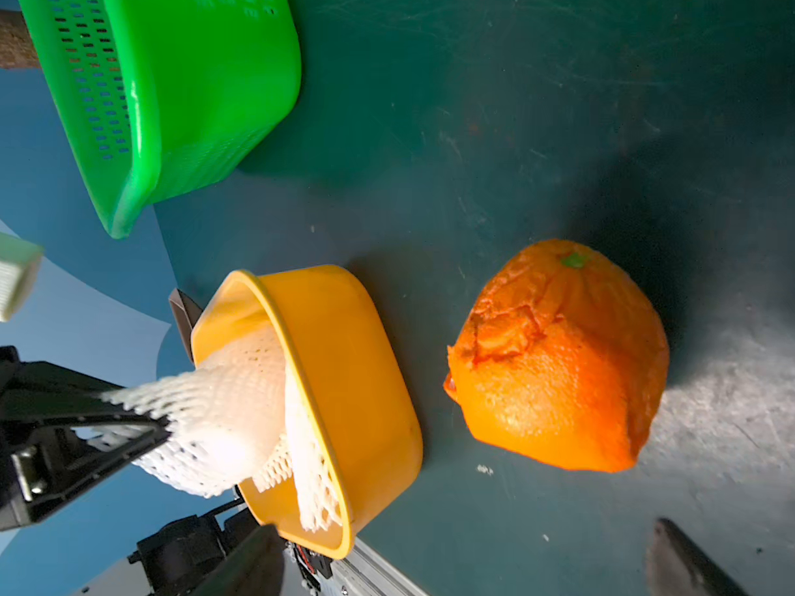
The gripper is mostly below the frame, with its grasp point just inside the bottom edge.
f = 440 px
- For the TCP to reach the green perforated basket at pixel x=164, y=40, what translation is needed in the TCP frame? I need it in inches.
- 5.0 inches left, 3.9 inches up, 5.9 inches forward
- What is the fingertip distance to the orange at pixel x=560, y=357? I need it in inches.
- ~2.0 inches
